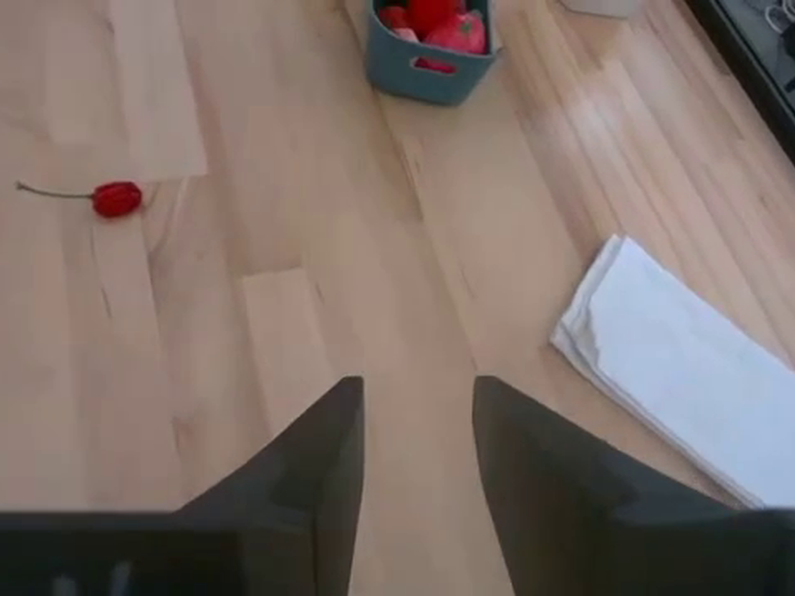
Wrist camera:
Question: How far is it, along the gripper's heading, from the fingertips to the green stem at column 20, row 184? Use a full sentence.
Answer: In the gripper's forward direction, the gap from the tips to the green stem at column 20, row 184 measures 23.6 cm.

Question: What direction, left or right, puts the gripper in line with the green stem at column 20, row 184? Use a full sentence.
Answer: Aligning the TCP with the green stem at column 20, row 184 requires a shift to the left.

